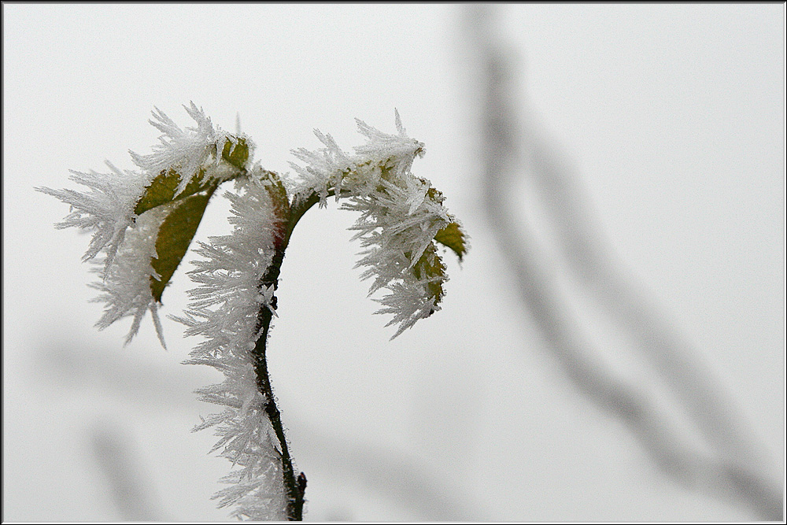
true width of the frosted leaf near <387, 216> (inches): 0.4
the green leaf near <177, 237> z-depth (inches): 4.0
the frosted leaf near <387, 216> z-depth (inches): 3.9
